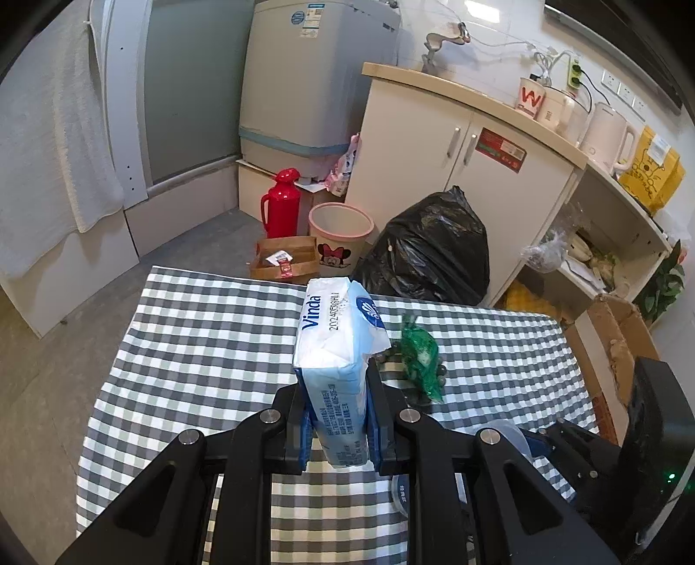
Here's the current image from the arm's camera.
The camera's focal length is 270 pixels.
**Question:** How far from the blue-and-white Vinda tissue pack near (334, 339) is the black rubbish bag near (429, 257) (cm)?
**Answer:** approximately 74.0cm

**Question:** The red flask near (281, 204) is how far from the camera (cm)?
**Answer:** approximately 88.3cm

**Question:** Which is closer: point (337, 155), the checked tablecloth near (195, 347)?
**Answer:** the checked tablecloth near (195, 347)

**Question:** Quick one: depth of point (232, 141) (cm)?
**Answer:** approximately 101.7cm

**Question:** Can you tell how far the black rubbish bag near (429, 257) is from the camera (cm)?
**Answer:** approximately 75.3cm

**Question:** What's the depth to point (236, 190) (cm)?
**Answer:** approximately 121.7cm

**Question:** Depth to the blue-and-white Vinda tissue pack near (334, 339), please. Measure in cm.
**Answer:** approximately 8.0cm

